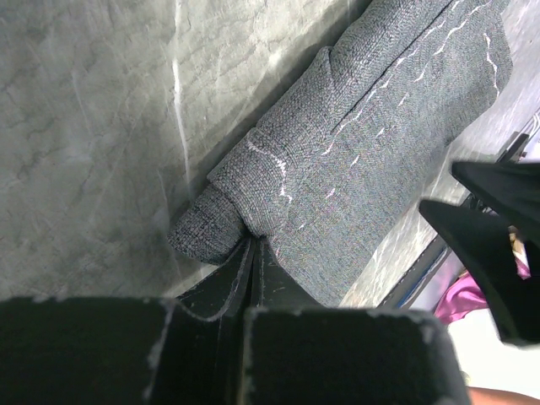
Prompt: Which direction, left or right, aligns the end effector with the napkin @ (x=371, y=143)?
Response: right

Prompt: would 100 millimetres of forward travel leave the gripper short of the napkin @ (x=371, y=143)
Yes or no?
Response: no

